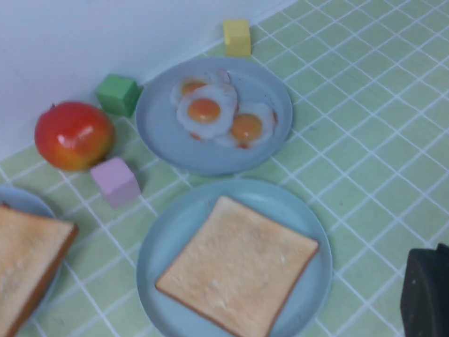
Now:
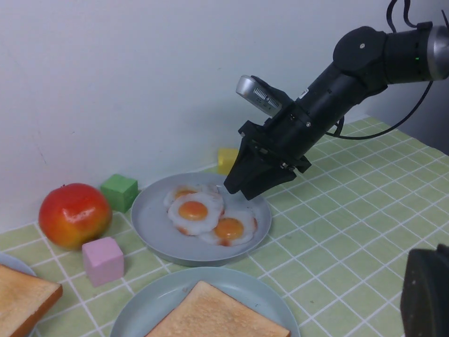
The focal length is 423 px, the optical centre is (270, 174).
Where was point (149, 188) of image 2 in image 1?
[152, 86]
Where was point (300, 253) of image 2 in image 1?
[327, 146]
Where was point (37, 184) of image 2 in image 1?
[26, 102]
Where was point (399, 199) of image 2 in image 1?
[441, 61]
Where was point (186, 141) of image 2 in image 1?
[184, 20]
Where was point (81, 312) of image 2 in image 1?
[104, 237]
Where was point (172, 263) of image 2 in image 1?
[190, 174]
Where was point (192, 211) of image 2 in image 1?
[203, 111]
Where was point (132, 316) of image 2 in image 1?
[155, 241]
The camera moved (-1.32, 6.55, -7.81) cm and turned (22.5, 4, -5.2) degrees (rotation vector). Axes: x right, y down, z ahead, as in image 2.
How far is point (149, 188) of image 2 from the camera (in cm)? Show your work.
Same point in image 1: (152, 86)
Lens distortion: small
With the camera's turn undone = (152, 86) rotated by (-22.5, -4, 5.2) degrees = (121, 242)
Shift in y = 242 − 188 = 54 px
Pixels from centre = 242 − 174 = 68 px
Depth = (focal length × move down − pixels from centre × move ahead) ÷ shift = (423 × 6.55 − 68 × (-7.81)) ÷ 54 = (2770.65 − (-531.08)) ÷ 54 = 3301.73 ÷ 54 = 61.1 cm
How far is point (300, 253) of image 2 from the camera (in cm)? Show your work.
Same point in image 1: (327, 146)
Lens distortion: small
With the camera's turn undone = (327, 146) rotated by (-22.5, -4, 5.2) degrees = (294, 321)
Shift in y = 321 − 253 = 68 px
Pixels from centre = 321 − 174 = 147 px
Depth = (focal length × move down − pixels from centre × move ahead) ÷ shift = (423 × 6.55 − 147 × (-7.81)) ÷ 68 = (2770.65 − (-1148.07)) ÷ 68 = 3918.72 ÷ 68 = 57.6 cm
